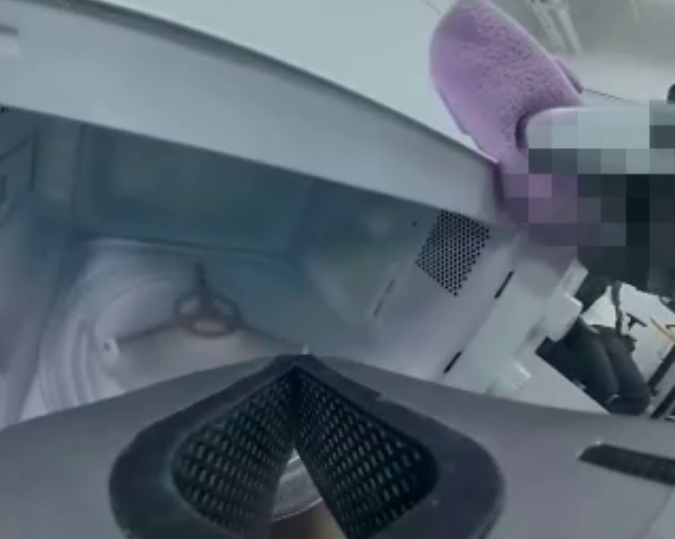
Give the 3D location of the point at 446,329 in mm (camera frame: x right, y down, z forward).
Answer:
(89, 51, 265)

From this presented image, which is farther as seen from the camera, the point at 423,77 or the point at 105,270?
the point at 423,77

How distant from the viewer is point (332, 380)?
0.324 feet

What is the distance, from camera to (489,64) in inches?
5.21

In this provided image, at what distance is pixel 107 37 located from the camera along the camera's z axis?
0.050 metres

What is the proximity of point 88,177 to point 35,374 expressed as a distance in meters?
0.214

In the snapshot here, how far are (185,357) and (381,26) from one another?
2357mm

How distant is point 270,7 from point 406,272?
1833mm

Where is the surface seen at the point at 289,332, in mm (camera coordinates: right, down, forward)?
(-45, 61, 312)

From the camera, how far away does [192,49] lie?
6.1 centimetres

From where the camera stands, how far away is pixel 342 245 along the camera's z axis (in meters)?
0.352

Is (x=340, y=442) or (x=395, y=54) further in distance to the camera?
(x=395, y=54)

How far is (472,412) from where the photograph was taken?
7.7 centimetres

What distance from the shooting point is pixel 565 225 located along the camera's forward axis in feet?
0.497

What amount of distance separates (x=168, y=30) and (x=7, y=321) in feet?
0.671

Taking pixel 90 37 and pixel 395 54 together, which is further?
pixel 395 54

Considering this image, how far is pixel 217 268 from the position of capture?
349 millimetres

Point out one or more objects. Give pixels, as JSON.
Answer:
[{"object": "glass plate", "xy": [122, 334]}]
